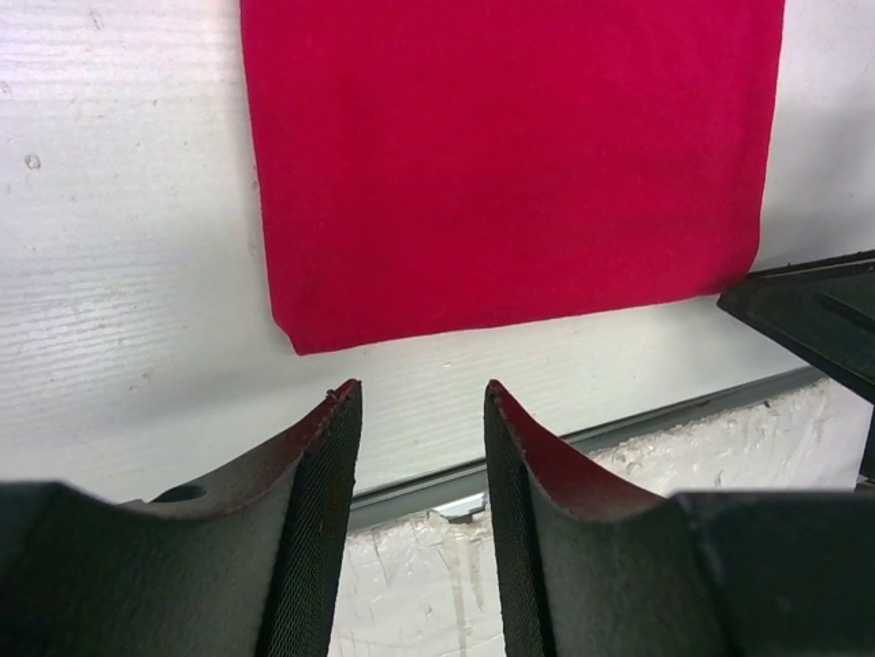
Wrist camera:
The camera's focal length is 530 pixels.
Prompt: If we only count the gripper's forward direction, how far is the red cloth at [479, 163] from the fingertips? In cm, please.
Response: 10.4

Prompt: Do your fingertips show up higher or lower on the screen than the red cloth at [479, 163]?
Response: lower

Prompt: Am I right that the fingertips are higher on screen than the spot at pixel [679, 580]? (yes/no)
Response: yes

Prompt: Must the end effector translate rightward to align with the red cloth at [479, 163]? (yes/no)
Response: yes

